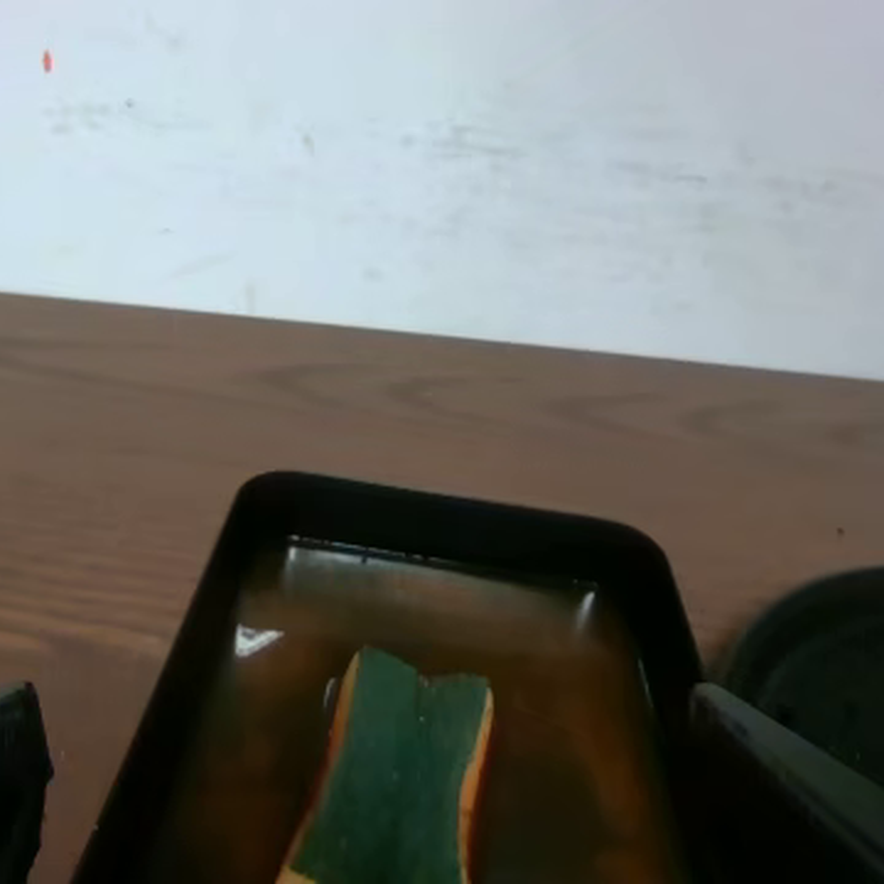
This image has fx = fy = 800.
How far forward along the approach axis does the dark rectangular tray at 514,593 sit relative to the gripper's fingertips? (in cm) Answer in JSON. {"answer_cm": 22.8}
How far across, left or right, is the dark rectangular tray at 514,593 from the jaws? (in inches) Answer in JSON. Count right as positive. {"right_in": 2.8}
